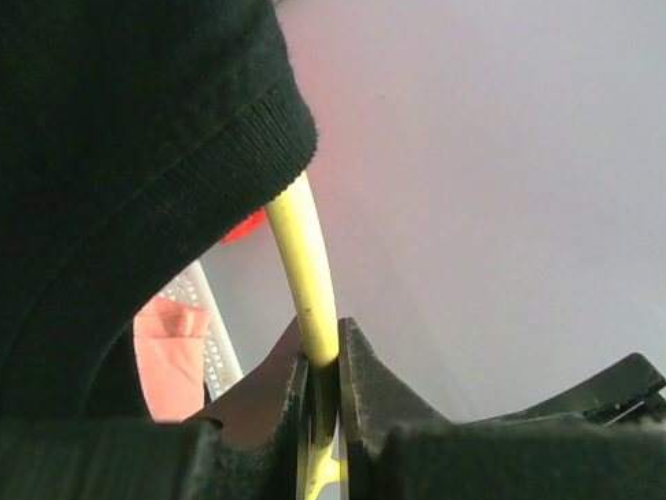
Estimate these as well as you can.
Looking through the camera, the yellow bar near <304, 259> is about 3.8 inches away.
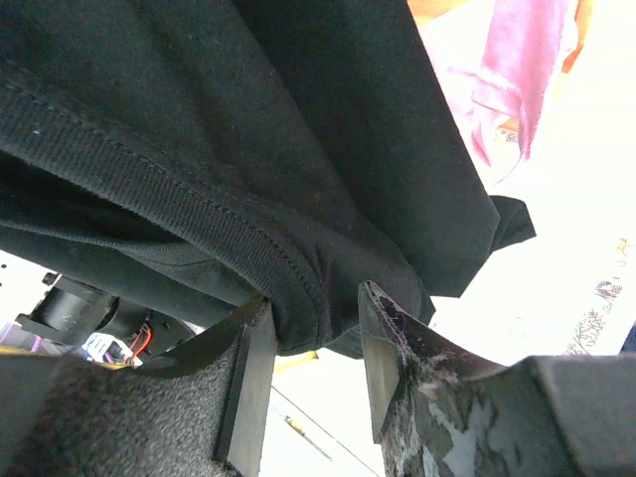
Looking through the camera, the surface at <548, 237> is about 16.1 inches away.
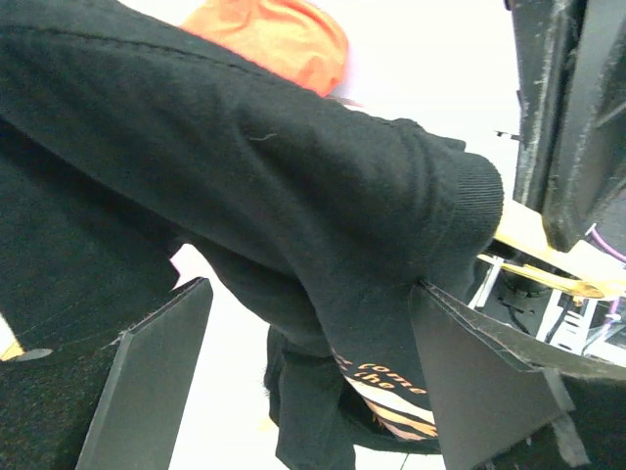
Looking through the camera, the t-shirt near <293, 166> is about 4.2 inches away.
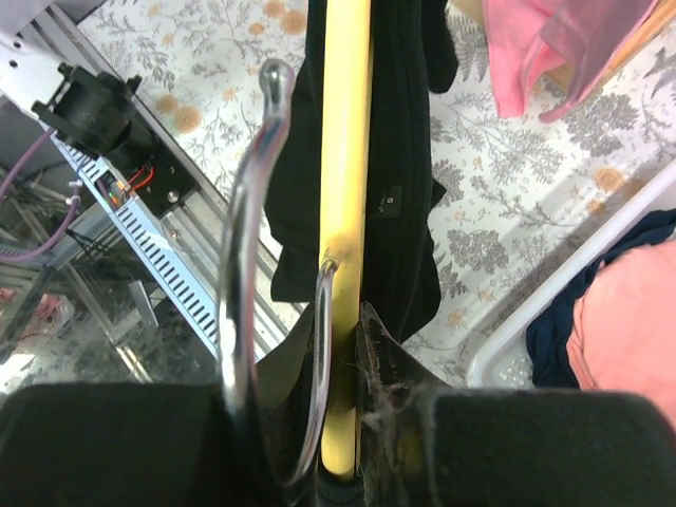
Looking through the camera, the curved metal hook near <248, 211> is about 2.5 inches away.
